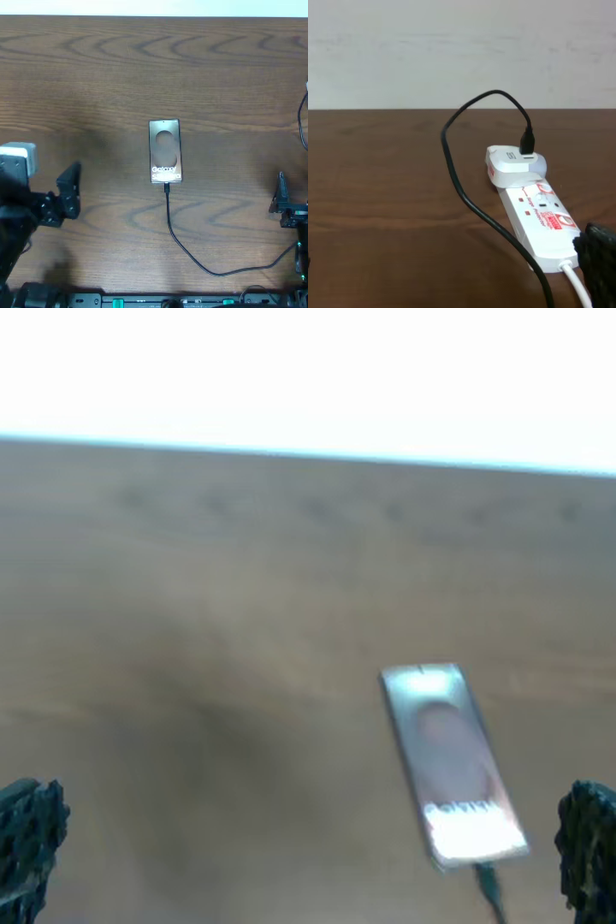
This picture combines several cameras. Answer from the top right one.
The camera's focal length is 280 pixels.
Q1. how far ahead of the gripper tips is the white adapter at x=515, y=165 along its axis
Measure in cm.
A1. Projected onto the approach axis, the distance from the fingertips to the white adapter at x=515, y=165 comes to 23.6 cm.

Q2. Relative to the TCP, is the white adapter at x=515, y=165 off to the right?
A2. Yes

